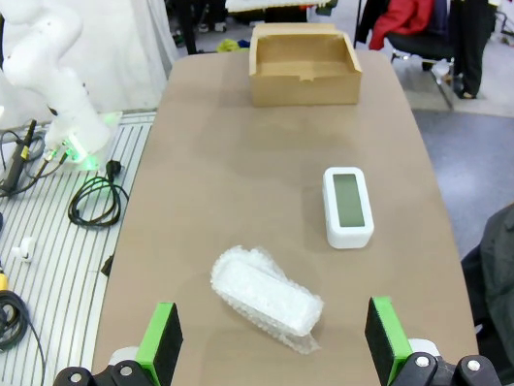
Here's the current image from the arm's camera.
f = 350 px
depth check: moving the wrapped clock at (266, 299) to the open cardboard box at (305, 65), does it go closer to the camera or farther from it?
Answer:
farther
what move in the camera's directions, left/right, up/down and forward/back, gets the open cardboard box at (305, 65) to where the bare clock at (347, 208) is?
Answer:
right by 0.032 metres / down by 0.374 metres / back by 0.312 metres
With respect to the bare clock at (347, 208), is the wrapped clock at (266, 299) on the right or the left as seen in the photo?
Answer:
left
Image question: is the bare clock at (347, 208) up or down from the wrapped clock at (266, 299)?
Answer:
up
